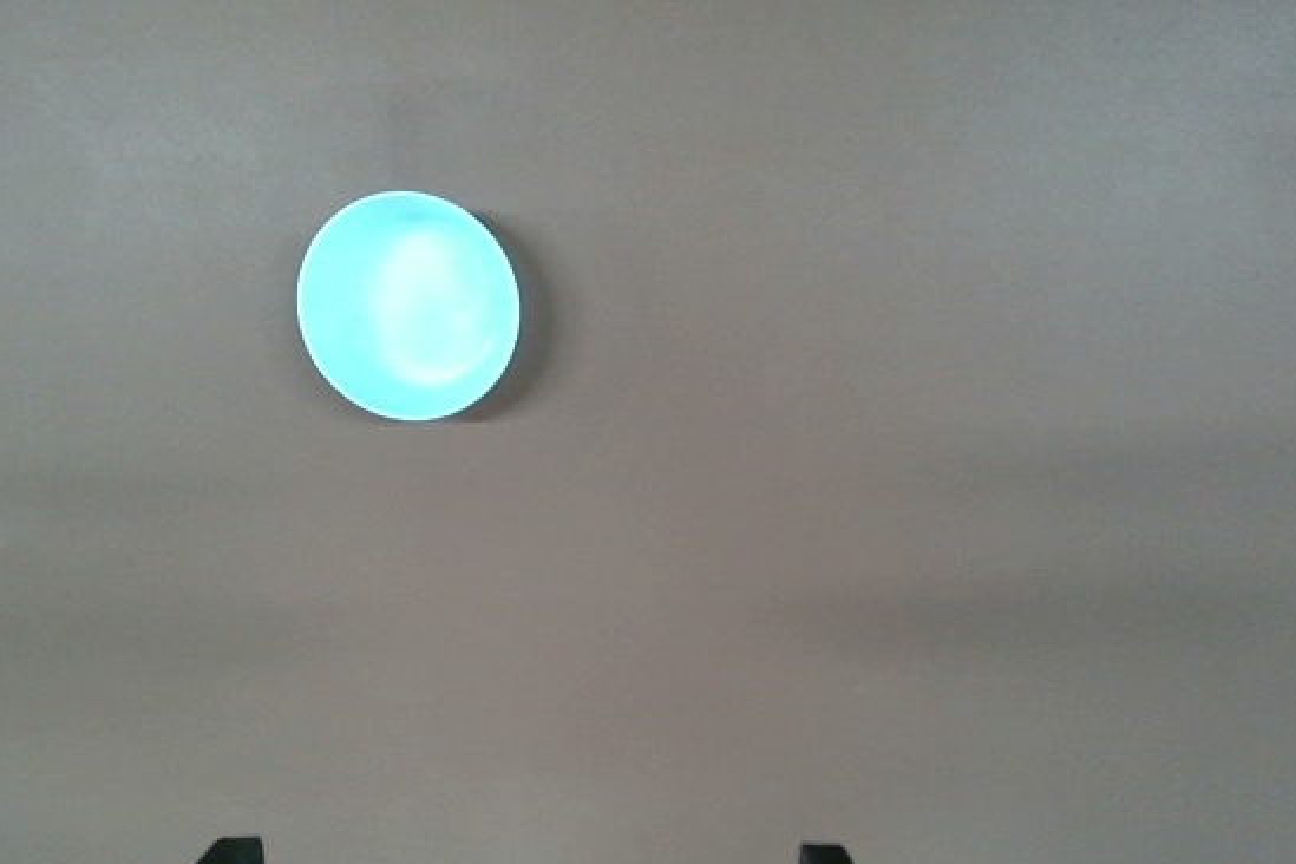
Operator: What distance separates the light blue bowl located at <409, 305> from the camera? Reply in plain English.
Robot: The light blue bowl located at <409, 305> appears at a camera distance of 52.6 centimetres.
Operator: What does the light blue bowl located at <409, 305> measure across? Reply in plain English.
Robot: Side to side, the width of the light blue bowl located at <409, 305> is about 11.9 centimetres.
